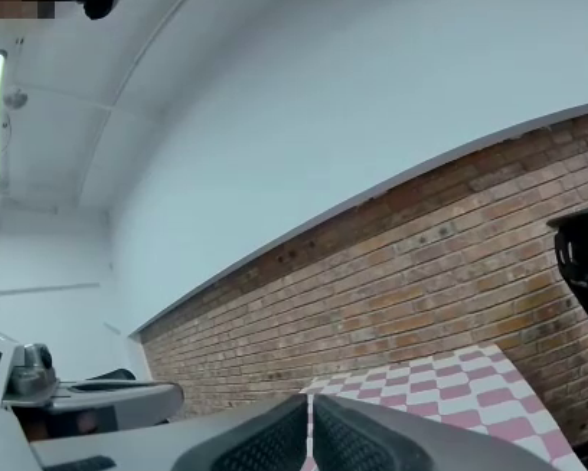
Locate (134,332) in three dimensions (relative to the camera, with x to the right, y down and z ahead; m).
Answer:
(-1.785, 0.967, 1.960)

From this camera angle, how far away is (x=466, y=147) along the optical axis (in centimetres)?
62.7

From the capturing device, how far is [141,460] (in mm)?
34

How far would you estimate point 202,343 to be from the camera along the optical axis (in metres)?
1.419

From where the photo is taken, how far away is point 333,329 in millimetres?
898

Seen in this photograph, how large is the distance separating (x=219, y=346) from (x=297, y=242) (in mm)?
910

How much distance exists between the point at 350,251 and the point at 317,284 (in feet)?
0.712

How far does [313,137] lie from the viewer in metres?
0.929

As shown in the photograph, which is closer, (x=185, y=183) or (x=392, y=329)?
(x=392, y=329)

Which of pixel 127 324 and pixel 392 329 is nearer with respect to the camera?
pixel 392 329

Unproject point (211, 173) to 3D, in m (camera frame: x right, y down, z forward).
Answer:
(-0.492, -0.381, 1.294)

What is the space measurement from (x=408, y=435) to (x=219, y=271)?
1204 millimetres

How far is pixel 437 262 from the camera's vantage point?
2.341 ft

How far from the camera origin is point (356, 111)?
83.7cm

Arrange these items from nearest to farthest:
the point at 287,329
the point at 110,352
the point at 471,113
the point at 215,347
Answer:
the point at 471,113 → the point at 287,329 → the point at 215,347 → the point at 110,352

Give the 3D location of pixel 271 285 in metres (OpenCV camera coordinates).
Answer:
(-0.119, 0.261, 1.115)

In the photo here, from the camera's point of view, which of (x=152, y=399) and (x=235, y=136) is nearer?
(x=152, y=399)

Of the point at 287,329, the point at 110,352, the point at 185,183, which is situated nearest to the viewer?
the point at 287,329

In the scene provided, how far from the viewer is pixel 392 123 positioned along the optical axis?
754 mm

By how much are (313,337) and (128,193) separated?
97.19 inches

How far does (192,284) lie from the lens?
1303 mm

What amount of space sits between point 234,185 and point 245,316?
2.416ft

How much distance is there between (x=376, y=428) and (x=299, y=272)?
3.243ft
